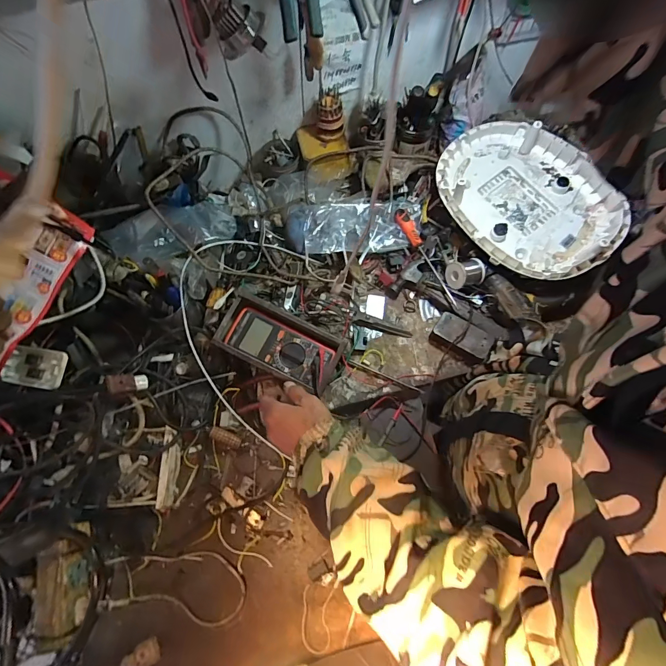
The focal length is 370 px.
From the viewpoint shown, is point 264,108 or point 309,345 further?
point 264,108

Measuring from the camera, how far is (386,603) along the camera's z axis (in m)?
0.323

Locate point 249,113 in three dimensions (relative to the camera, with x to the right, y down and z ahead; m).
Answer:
(-0.162, -0.427, 0.727)

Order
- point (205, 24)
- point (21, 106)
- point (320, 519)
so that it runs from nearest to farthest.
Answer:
1. point (320, 519)
2. point (205, 24)
3. point (21, 106)

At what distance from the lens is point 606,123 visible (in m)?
0.295

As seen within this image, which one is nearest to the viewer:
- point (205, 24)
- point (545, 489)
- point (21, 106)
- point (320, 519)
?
point (545, 489)

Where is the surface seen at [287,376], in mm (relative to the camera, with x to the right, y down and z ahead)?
(-74, 70, 608)

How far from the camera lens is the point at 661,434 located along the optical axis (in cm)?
22.9

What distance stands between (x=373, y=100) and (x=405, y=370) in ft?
1.607

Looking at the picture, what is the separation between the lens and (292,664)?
51.7cm

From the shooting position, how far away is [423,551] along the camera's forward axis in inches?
13.01

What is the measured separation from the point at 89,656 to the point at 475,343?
2.404 feet

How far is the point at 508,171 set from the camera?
0.736 metres

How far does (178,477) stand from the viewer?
615mm

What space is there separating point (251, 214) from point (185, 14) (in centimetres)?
30.5

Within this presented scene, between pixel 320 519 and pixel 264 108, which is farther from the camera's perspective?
pixel 264 108

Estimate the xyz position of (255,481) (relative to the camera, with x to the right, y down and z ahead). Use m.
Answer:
(-0.126, 0.243, 0.612)

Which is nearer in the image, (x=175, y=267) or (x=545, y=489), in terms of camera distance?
(x=545, y=489)

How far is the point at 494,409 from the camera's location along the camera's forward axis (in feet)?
1.609

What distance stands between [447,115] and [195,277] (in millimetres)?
579

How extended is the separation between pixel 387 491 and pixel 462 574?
0.309 feet

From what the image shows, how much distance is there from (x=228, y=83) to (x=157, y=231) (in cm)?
27.7

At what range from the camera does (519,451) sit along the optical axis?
16.60 inches
